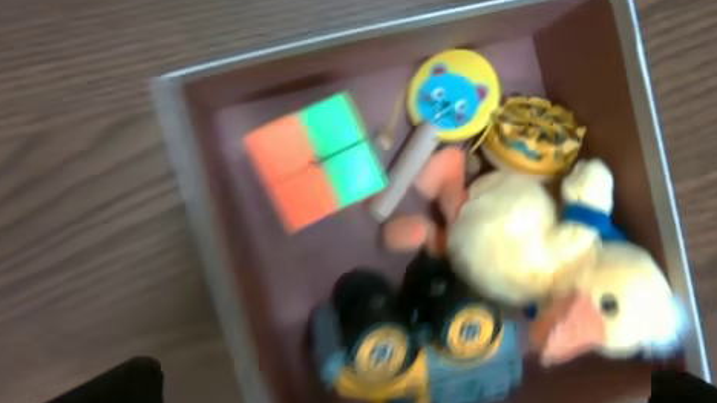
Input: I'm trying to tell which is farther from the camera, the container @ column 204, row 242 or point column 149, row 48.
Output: Point column 149, row 48, by depth.
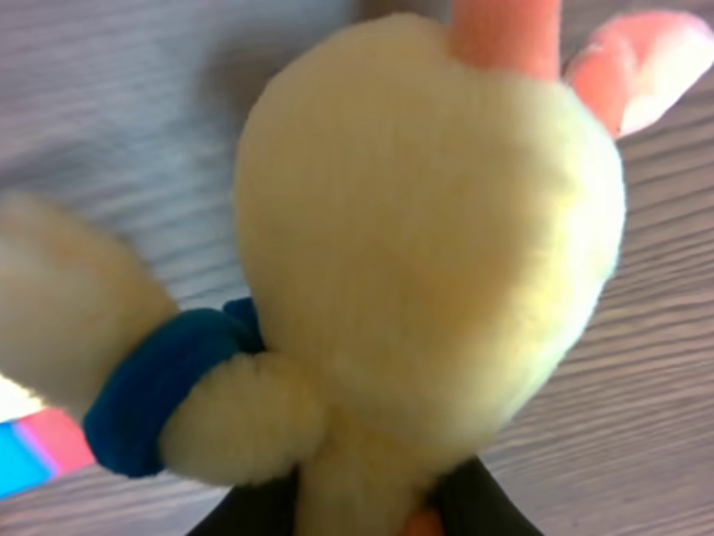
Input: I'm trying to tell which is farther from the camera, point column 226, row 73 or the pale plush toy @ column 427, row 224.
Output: Point column 226, row 73, by depth.
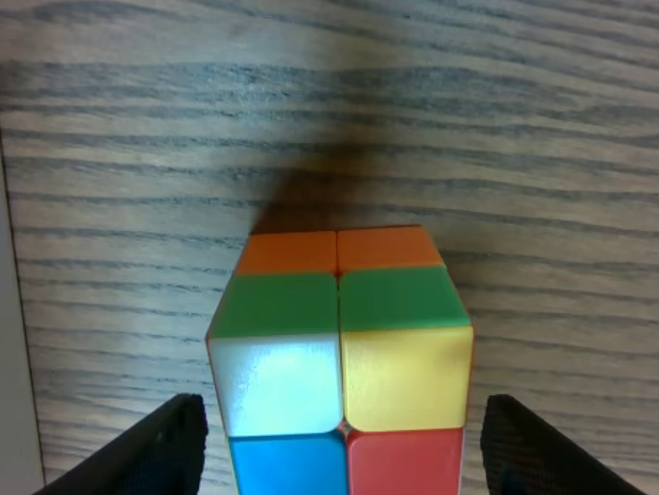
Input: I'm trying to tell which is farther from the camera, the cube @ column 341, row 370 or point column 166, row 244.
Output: Point column 166, row 244, by depth.
